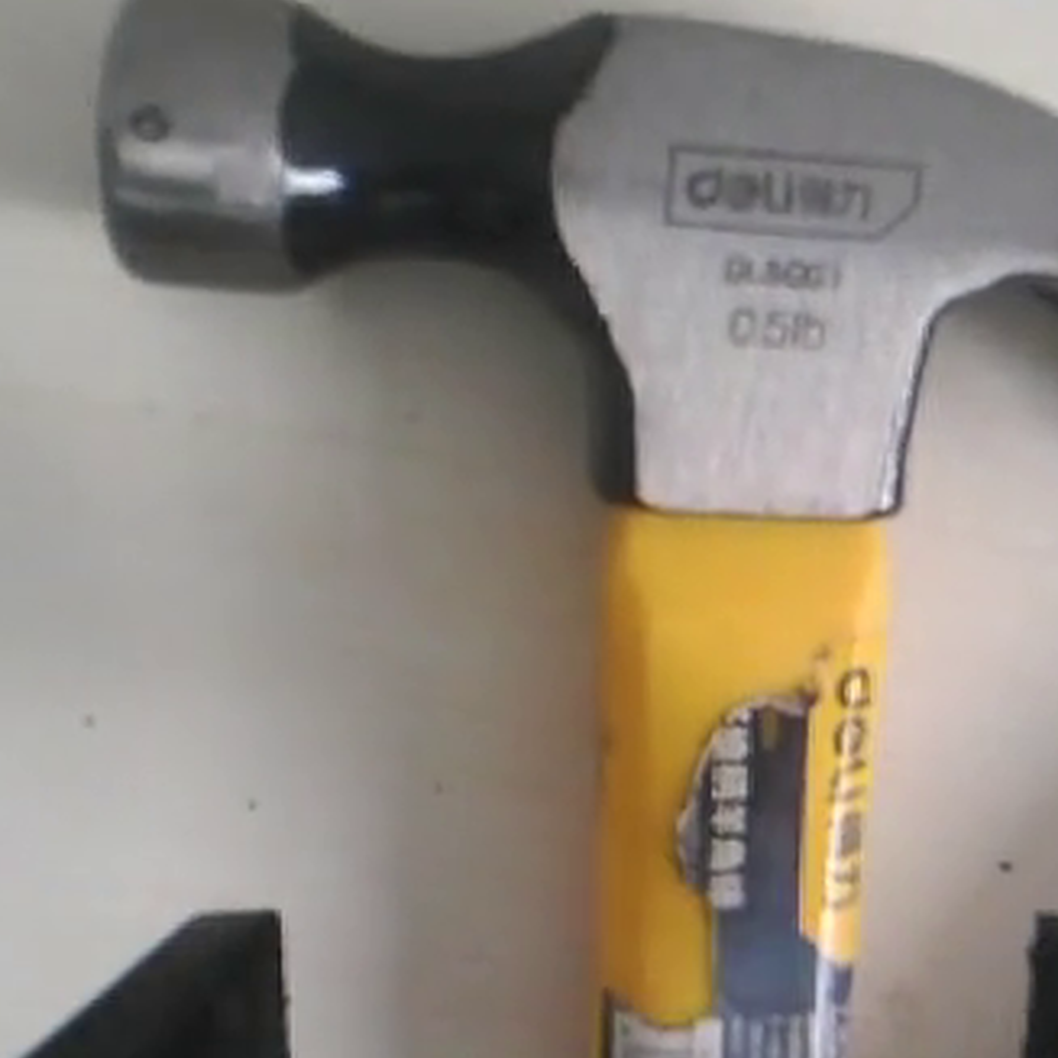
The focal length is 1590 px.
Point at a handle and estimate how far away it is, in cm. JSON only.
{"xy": [742, 626], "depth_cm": 13.3}
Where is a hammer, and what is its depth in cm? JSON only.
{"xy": [749, 215], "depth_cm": 12.2}
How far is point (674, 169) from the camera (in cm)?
12.1
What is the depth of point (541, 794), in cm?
15.5
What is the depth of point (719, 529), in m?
0.131
